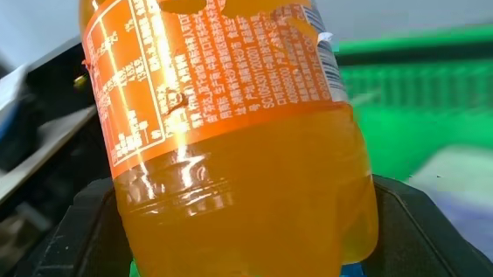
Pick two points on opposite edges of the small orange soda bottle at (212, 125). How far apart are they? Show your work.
Real span ≈ 5.1 cm
Endpoints: (107, 148), (332, 99)
Span in pixels = √((332 − 107)² + (148 − 99)²) = 230 px
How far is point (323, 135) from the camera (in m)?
0.072
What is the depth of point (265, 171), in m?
0.068
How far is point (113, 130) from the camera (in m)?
0.078
